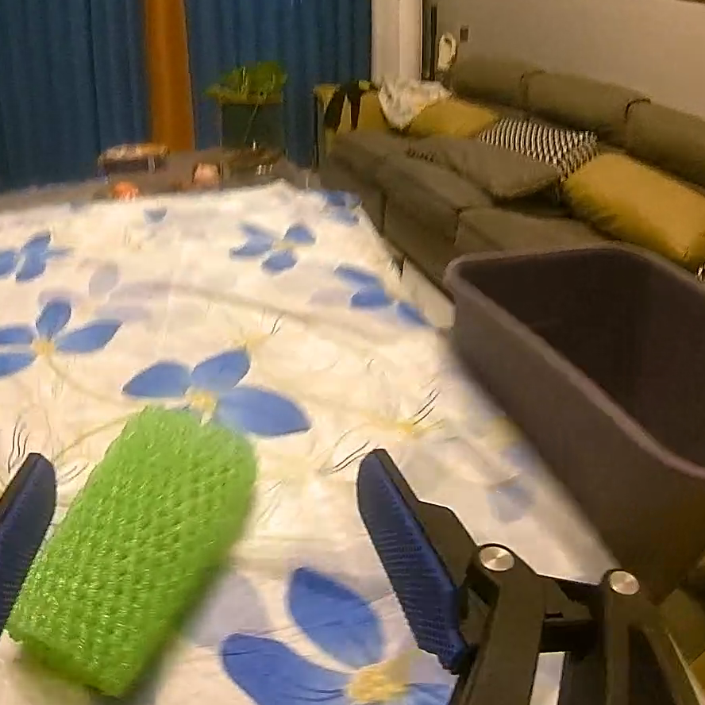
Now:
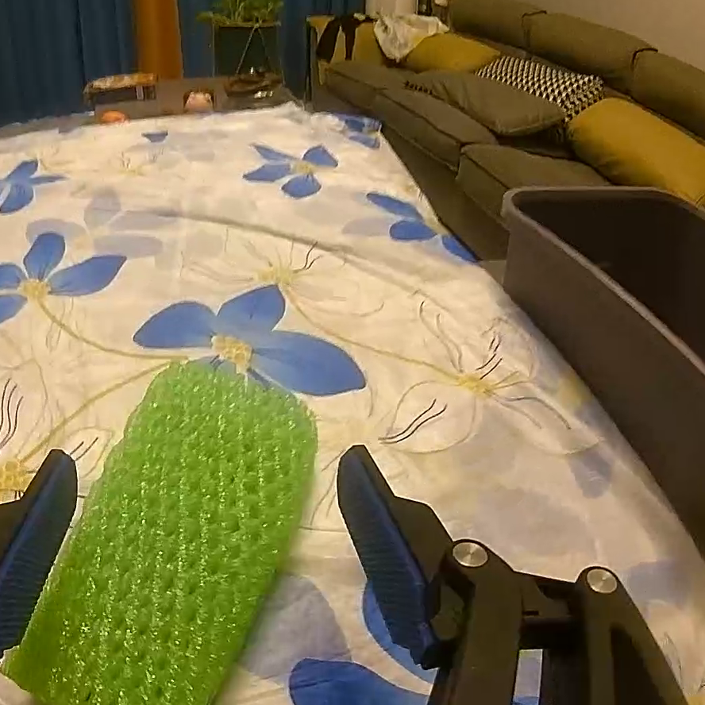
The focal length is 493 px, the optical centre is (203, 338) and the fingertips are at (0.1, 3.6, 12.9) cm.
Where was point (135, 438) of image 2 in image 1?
[111, 459]
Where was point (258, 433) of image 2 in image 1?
[205, 455]
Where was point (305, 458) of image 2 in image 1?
[242, 478]
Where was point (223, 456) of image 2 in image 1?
[175, 471]
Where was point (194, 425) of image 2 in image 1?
[156, 449]
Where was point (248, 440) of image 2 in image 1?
[196, 460]
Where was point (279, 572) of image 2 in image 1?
[218, 566]
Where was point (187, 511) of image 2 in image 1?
[143, 508]
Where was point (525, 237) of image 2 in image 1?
[466, 302]
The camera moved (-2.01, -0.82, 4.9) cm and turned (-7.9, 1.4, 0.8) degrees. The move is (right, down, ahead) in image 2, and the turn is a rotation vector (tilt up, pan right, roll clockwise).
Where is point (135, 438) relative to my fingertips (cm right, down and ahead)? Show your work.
Same point in image 1: (111, 459)
Lens distortion: small
With the camera's turn undone = (111, 459) rotated by (7.9, -1.4, -0.8) degrees = (102, 391)
Shift in y = 391 - 438 = -47 px
Pixels from centre = 391 - 338 = 53 px
Depth = (focal length * move down - pixels from centre * move ahead) / shift = (493 * (-0.82) - 53 * 4.9) / (-47) = (-404.26 - 259.7) / (-47) = -663.96 / (-47) = 14.1 cm
Right of the camera = (x - centre x) * depth / focal length = (135 - 203) * 14.1 / 493 = -1.9 cm
Down from the camera = (y - centre y) * depth / focal length = (438 - 338) * 14.1 / 493 = 2.9 cm
From the fingertips = (right, down, depth) - fingertips = (-1.9, 2.9, 14.1) - (0.1, 3.6, 12.9) = (-2.0, -0.7, 1.2) cm
Between the fingers? maybe
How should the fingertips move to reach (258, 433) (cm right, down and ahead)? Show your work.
Same point in image 1: (205, 455)
Lens distortion: small
With the camera's turn undone = (205, 455) rotated by (7.9, -1.4, -0.8) degrees = (194, 385)
Shift in x = 194 - 258 = -64 px
Pixels from centre = 194 - 203 = -9 px
Depth = (focal length * move right - pixels from centre * move ahead) / shift = (493 * (-2.01) - (-9) * 4.9) / (-64) = (-990.93 - (-44.1)) / (-64) = -946.83 / (-64) = 14.8 cm
Right of the camera = (x - centre x) * depth / focal length = (258 - 203) * 14.8 / 493 = 1.7 cm
Down from the camera = (y - centre y) * depth / focal length = (433 - 338) * 14.8 / 493 = 2.9 cm
From the fingertips = (right, down, depth) - fingertips = (1.7, 2.9, 14.8) - (0.1, 3.6, 12.9) = (1.6, -0.7, 1.9) cm
Between the fingers? no
